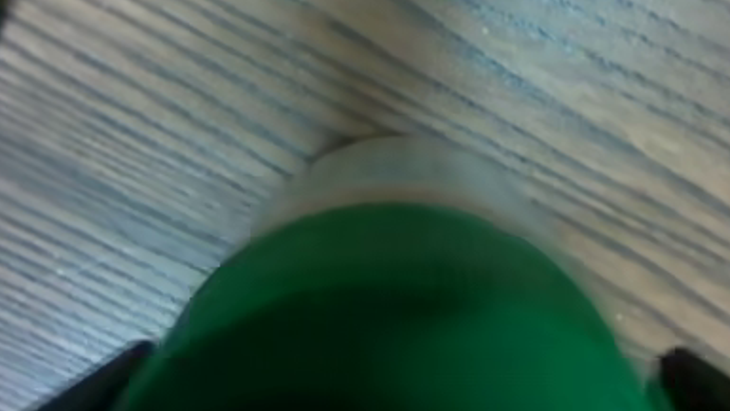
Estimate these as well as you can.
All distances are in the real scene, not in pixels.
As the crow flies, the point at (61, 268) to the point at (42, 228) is 0.4 inches.
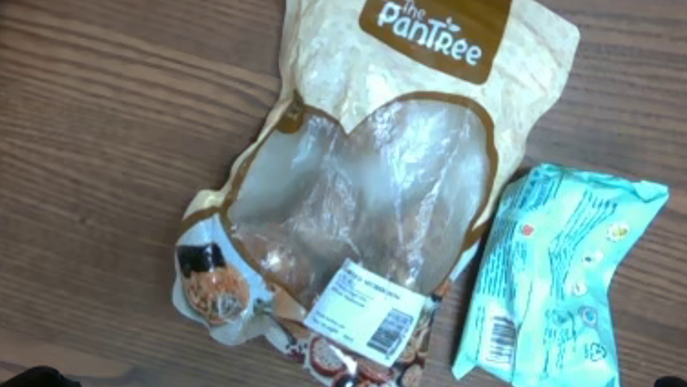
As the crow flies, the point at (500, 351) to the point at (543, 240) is 2.3 inches.
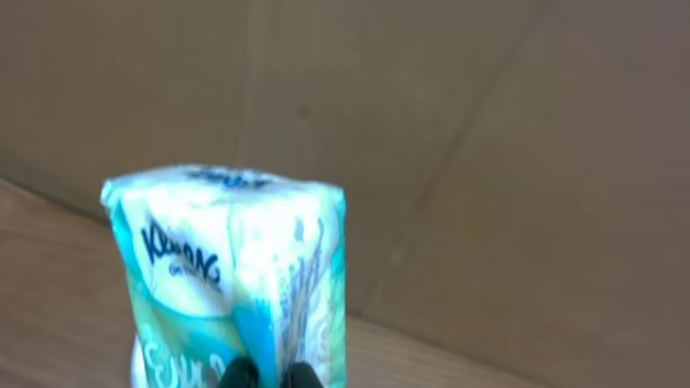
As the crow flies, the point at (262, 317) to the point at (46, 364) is 17.3 inches.
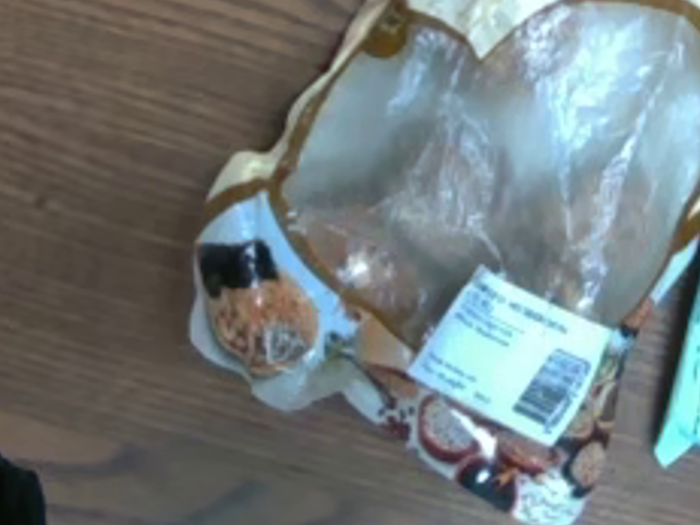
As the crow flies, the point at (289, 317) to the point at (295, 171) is 1.6 inches.
